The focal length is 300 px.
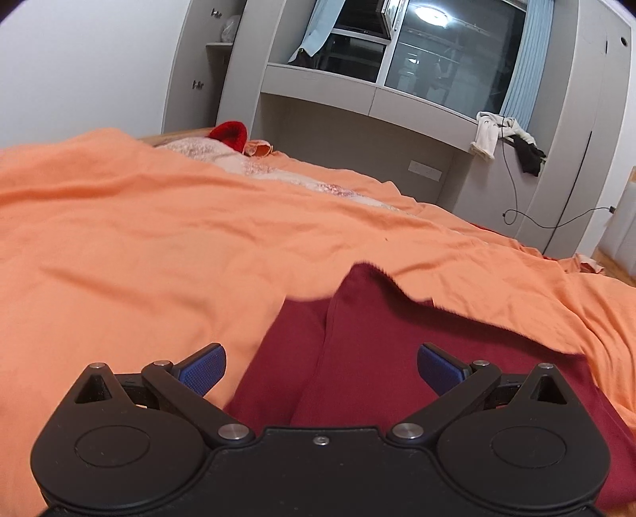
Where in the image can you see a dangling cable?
(513, 191)

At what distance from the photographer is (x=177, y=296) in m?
0.24

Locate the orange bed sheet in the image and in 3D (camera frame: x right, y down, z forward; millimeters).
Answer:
(139,247), at (-215, -32, 296)

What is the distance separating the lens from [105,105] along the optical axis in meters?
1.07

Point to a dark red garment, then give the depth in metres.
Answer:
(382,338), 0.267 metres

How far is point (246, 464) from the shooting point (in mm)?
52

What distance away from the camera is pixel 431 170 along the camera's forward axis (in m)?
2.09

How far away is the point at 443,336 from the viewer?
0.30 meters

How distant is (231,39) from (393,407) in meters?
2.35

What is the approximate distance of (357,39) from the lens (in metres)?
1.88

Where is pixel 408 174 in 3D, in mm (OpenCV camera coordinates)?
(639, -774, 2138)

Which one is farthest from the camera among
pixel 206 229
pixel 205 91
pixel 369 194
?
pixel 205 91

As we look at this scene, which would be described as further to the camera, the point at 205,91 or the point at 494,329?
the point at 205,91

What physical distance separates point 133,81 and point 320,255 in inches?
67.10

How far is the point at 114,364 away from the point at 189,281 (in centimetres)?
12.8

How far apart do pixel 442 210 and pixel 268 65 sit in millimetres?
1392

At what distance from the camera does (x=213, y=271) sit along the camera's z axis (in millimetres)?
301

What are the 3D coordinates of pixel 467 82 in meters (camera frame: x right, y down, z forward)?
(1.233, -1.671, 1.958)

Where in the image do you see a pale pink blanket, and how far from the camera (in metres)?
(207,153), 0.823 metres

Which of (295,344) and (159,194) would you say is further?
(159,194)

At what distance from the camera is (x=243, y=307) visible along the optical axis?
26.4 cm
